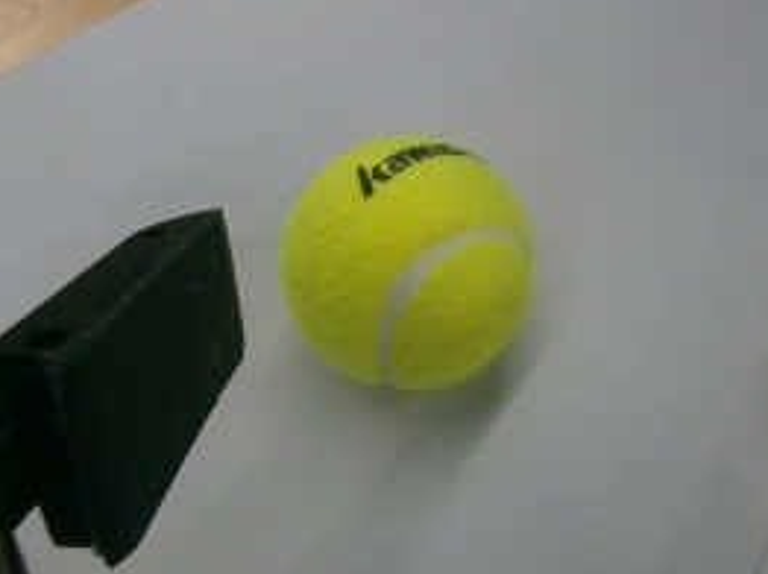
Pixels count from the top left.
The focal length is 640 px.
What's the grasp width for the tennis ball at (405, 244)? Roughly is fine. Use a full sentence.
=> The tennis ball at (405, 244) has a width of 6cm.
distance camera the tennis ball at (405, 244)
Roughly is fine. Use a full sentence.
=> The camera is separated from the tennis ball at (405, 244) by 14cm.
